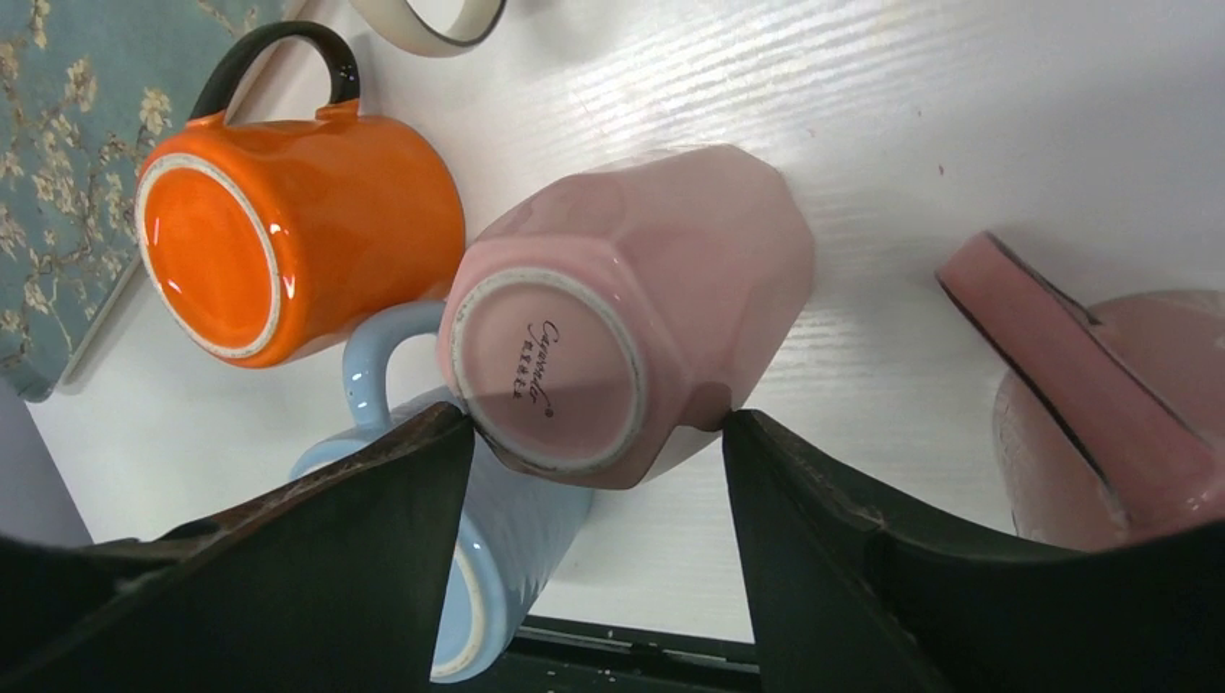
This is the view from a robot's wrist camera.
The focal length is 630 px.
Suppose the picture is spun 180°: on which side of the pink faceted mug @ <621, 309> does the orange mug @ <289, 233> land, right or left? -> Right
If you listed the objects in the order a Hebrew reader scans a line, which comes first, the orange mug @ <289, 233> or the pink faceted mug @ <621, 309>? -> The pink faceted mug
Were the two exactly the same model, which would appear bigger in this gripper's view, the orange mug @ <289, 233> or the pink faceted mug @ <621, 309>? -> The pink faceted mug
